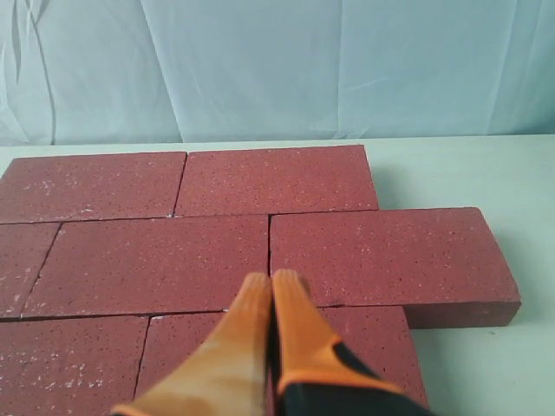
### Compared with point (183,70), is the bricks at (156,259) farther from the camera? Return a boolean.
false

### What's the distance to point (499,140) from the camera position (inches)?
25.1

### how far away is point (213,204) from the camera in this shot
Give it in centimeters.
50.5

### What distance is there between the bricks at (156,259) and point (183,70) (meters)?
0.285

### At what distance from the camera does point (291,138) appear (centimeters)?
67.3

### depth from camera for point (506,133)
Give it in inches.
25.4

